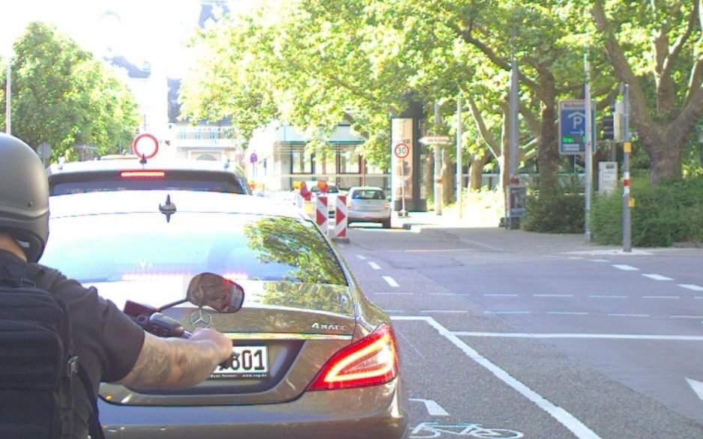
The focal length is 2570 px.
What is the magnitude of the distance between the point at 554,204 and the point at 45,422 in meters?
67.1

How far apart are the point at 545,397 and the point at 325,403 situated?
8.20m

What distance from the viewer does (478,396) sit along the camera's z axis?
17.7 meters

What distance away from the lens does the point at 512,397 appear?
698 inches

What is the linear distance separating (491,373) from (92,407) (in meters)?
15.0

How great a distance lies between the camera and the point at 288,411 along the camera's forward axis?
969 cm

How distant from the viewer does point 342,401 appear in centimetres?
983

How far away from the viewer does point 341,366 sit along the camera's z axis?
384 inches

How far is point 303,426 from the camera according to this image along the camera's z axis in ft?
31.6

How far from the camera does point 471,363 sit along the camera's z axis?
20.7 meters

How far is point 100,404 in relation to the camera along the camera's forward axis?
16.5ft

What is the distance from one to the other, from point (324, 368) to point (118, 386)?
15.1ft

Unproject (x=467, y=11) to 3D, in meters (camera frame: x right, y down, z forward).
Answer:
(3.60, -6.43, 80.00)

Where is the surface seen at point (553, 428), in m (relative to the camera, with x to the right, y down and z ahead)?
(1.21, 1.25, 15.51)

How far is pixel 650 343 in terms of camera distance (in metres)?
23.9

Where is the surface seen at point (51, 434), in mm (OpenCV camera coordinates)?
(-571, 407, 4865)
